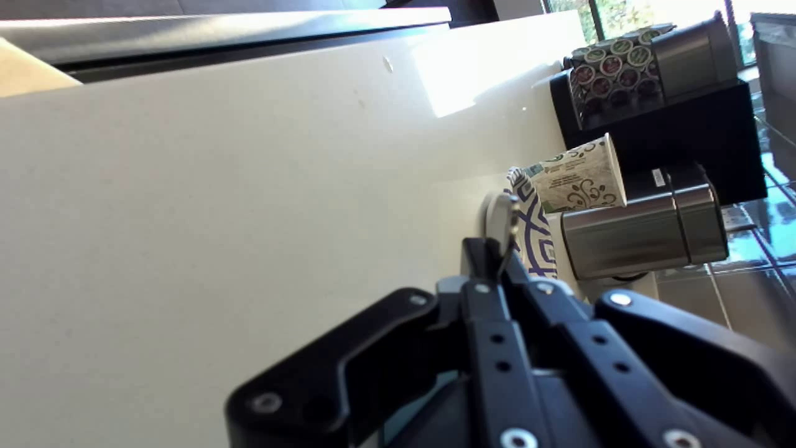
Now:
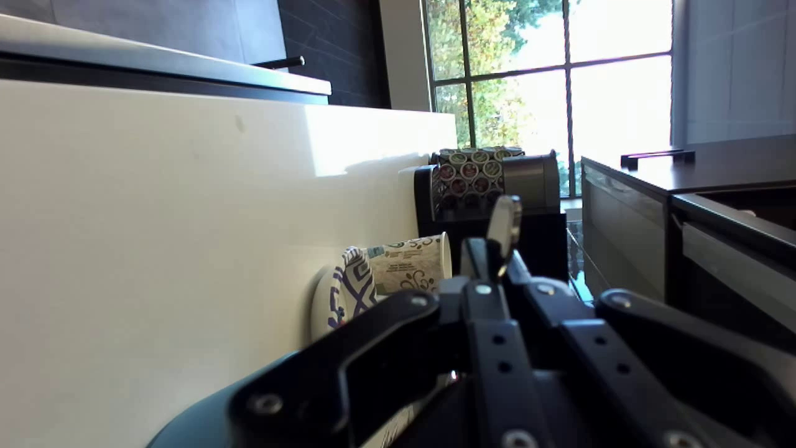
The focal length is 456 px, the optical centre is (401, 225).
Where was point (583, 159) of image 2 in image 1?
[753, 15]
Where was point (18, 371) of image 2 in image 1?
[289, 308]
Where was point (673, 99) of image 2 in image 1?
out of view
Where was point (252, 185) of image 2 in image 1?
[411, 123]
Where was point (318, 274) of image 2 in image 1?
[485, 201]
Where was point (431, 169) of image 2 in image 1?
[568, 74]
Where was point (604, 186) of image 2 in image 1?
[785, 41]
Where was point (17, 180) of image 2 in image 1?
[247, 150]
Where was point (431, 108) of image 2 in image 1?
[545, 9]
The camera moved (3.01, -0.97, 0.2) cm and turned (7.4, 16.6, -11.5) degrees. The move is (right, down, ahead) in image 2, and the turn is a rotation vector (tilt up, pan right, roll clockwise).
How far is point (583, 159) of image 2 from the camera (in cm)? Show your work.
In image 1: (753, 15)
Lens distortion: small
Corrected for the turn = (753, 15) rotated by (-7.4, -16.6, 11.5) degrees = (590, 157)
Shift in x = 590 - 583 = 7 px, too small to triangulate
Estimated depth ≈ 232.0 cm
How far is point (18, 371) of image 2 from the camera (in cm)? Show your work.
In image 1: (289, 308)
Lens distortion: small
Corrected for the turn = (289, 308) rotated by (-7.4, -16.6, 11.5) degrees = (103, 343)
Shift in x = 103 - 18 = 85 px
Pixels from centre = 103 - 401 = -298 px
Depth = (focal length × move right - pixels from centre × move ahead) / shift = (456 × 3.01 - (-298) × 0.2) / 85 = (1372.56 - (-59.6)) / 85 = 1432.16 / 85 = 16.8 cm
